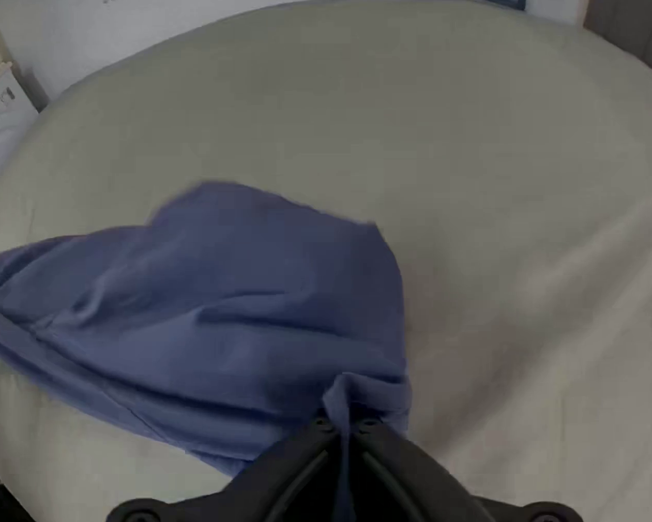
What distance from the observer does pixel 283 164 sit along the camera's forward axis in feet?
0.749

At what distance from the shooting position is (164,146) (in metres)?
0.282

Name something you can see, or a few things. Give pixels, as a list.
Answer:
- blue short-sleeved shirt (196, 323)

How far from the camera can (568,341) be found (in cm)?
12.6

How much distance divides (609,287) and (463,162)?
0.142m

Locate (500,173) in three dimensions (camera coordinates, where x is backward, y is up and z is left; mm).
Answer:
(-192, 69, -132)

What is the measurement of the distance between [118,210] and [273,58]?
297 millimetres

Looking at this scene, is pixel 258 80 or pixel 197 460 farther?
pixel 258 80

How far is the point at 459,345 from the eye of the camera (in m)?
0.139

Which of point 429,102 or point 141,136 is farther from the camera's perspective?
point 141,136

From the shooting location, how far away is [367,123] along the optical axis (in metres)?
0.241

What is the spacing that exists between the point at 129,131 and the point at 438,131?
39.6 centimetres

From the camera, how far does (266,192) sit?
213 millimetres

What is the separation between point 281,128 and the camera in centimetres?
25.5

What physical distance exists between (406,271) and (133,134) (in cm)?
39.0

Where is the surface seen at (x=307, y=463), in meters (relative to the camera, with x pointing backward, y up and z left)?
(-0.068, -0.055, 0.006)

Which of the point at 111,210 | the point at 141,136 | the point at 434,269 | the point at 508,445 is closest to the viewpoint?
the point at 508,445

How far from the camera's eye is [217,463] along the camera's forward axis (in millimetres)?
125
